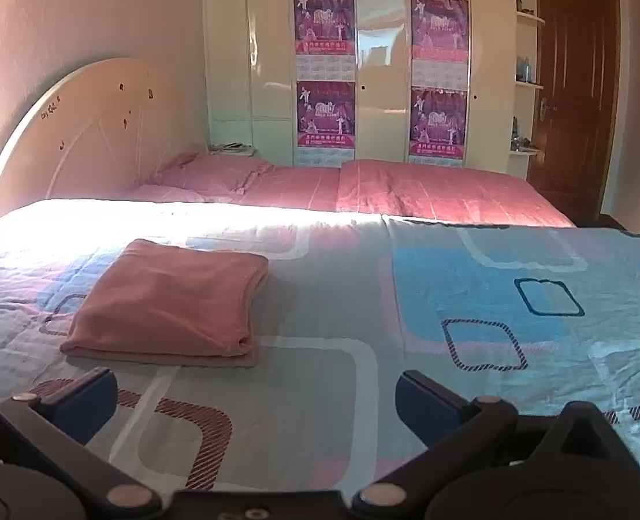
Which is further off, pixel (619, 138) or pixel (302, 47)? Answer in a sentence. -> Pixel (619, 138) is farther.
Can you tell how far pixel (322, 134) is from the camera in meters? Tell me briefly. -> Roughly 2.79 m from the viewpoint.
Compared with pixel (219, 143), is pixel (321, 304) farther from the camera? (yes/no) -> no
distance from camera to pixel (476, 9) in meters? Tell me briefly. -> Looks like 2.31 m.
